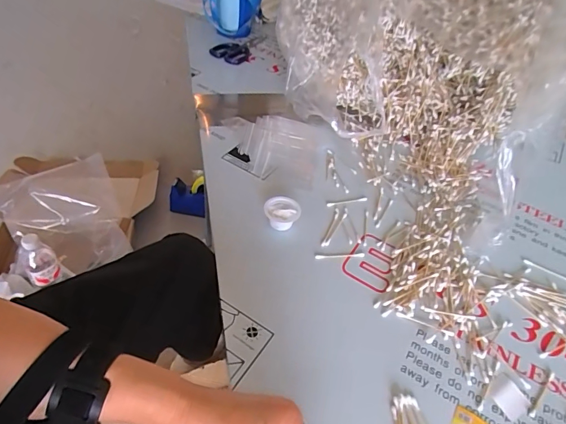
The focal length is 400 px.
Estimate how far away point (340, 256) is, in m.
0.59
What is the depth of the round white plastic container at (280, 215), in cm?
62.0
